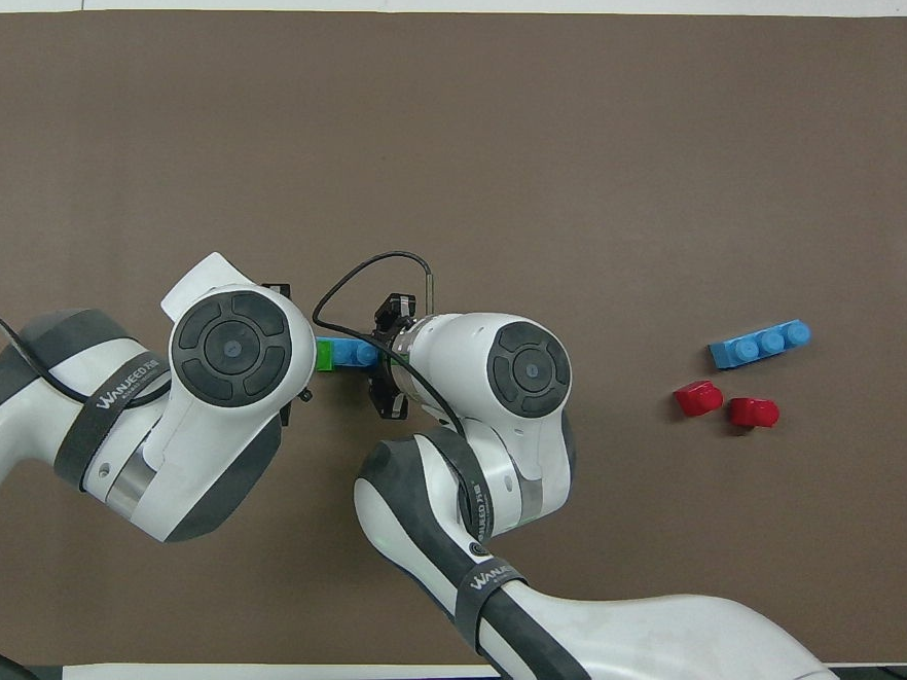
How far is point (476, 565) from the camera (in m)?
0.459
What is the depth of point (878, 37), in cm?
89.1
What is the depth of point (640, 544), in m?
0.824
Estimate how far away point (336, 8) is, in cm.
89.8
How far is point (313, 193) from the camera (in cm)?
87.7
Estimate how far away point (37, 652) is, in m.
0.806
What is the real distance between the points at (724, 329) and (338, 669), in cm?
60.7
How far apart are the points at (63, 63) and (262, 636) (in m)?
0.740
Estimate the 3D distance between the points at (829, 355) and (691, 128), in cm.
32.2
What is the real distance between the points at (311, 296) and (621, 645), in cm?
55.3
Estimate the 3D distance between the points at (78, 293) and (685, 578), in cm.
79.4
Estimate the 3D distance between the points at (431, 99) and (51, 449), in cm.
63.3
